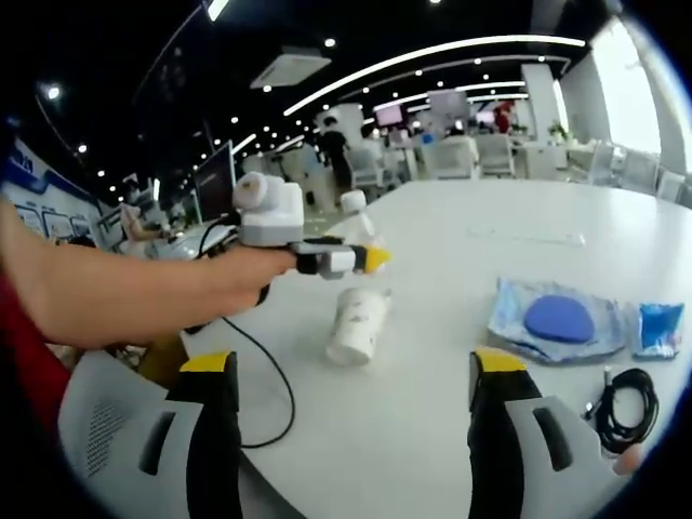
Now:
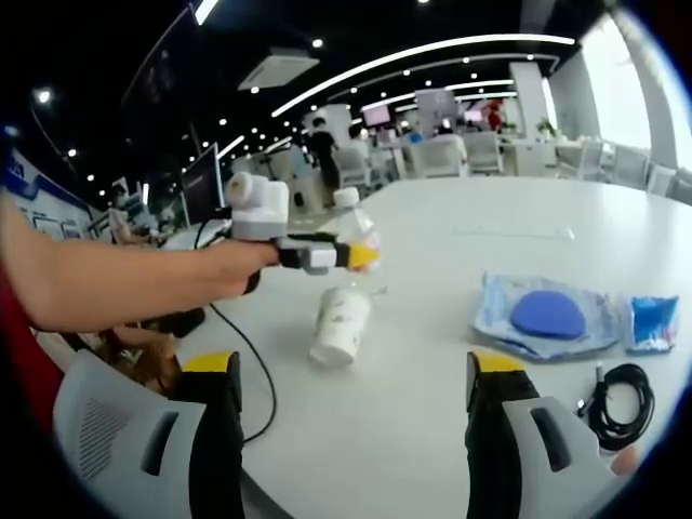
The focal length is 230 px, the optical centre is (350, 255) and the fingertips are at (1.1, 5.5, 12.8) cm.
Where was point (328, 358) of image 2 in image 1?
[344, 358]
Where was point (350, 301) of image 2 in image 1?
[368, 301]
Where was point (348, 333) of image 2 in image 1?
[365, 333]
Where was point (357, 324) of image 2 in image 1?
[374, 324]
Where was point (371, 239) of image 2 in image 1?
[378, 243]
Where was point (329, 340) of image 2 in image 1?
[346, 339]
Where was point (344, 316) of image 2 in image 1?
[361, 316]
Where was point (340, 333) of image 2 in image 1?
[357, 333]
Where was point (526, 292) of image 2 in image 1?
[538, 296]
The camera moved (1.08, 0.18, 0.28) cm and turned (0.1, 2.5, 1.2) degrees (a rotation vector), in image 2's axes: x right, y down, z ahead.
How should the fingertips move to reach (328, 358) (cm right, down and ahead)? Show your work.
In image 1: (344, 358)
Lens distortion: small
Corrected for the turn = (344, 358) rotated by (-0.1, -2.5, -1.2) degrees = (336, 359)
Shift in x = 336 - 328 = 8 px, too small to triangulate
Depth: about 25.1 cm
Right of the camera: about -2.7 cm
Down from the camera: about 12.2 cm
Offset = (right, down, depth) - fingertips = (-2.7, 12.2, 25.1) - (1.1, 5.5, 12.8) = (-3.8, 6.7, 12.3) cm
If I closed now, would that point be between the fingertips? no
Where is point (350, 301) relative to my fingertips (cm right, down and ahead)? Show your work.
In image 1: (368, 301)
Lens distortion: small
Corrected for the turn = (368, 301) rotated by (-0.1, -2.5, -1.2) degrees = (359, 301)
Shift in x = 359 - 350 = 9 px, too small to triangulate
Depth: about 27.9 cm
Right of the camera = (x - centre x) * depth / focal length = (350 - 350) * 27.9 / 230 = 0.0 cm
Down from the camera = (y - centre y) * depth / focal length = (301 - 255) * 27.9 / 230 = 5.6 cm
Offset = (right, down, depth) - fingertips = (0.0, 5.6, 27.9) - (1.1, 5.5, 12.8) = (-1.1, 0.1, 15.1) cm
If I closed now, would that point be between the fingertips? no
